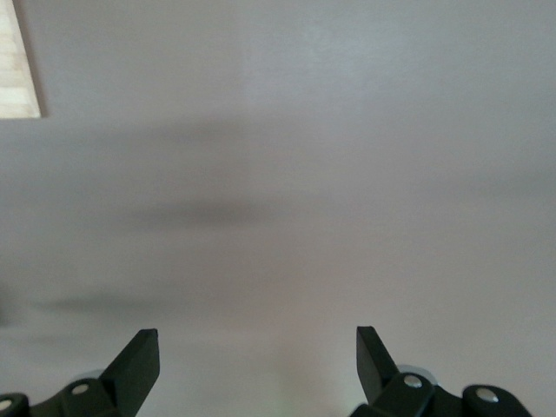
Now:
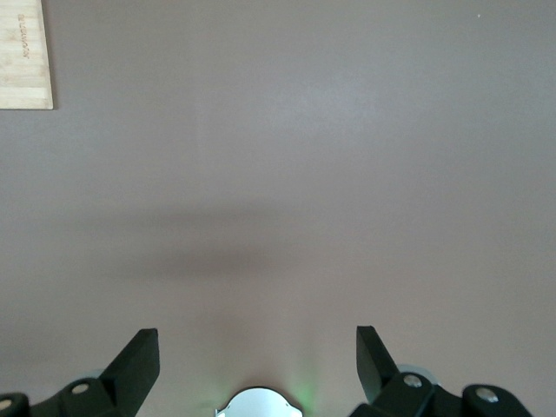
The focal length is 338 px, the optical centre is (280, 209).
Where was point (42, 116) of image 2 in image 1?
[25, 130]
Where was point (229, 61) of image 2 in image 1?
[296, 38]
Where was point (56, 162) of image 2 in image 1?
[55, 192]
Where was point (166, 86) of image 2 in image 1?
[202, 79]
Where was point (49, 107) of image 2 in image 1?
[35, 116]
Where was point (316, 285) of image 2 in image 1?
[401, 328]
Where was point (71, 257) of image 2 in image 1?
[90, 307]
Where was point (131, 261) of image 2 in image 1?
[167, 309]
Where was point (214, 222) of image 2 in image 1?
[273, 261]
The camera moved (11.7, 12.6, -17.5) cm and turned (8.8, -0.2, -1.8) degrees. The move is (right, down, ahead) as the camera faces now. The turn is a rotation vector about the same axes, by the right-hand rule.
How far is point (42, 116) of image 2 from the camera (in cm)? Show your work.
Match in image 1: (25, 130)
Lens distortion: small
Without the rotation = (25, 130) rotated by (-8.8, 0.2, 1.8) degrees = (35, 176)
Shift in y = 176 − 116 = 60 px
Pixels from centre = 176 − 209 = -33 px
Depth = (focal length × move down − pixels from centre × move ahead) / shift = (338 × 12.6 − (-33) × (-17.5)) / 60 = (4258.8 − 577.5) / 60 = 3681.3 / 60 = 61.4 cm
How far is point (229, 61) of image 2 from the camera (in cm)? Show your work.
Match in image 1: (296, 38)
Lens distortion: small
Without the rotation = (296, 38) rotated by (-8.8, 0.2, 1.8) degrees = (300, 99)
Shift in x = 300 − 229 = 71 px
Pixels from centre = 300 − 280 = 20 px
Depth = (focal length × move right − pixels from centre × move ahead) / shift = (338 × 11.7 − 20 × (-17.5)) / 71 = (3954.6 − (-350)) / 71 = 4304.6 / 71 = 60.6 cm
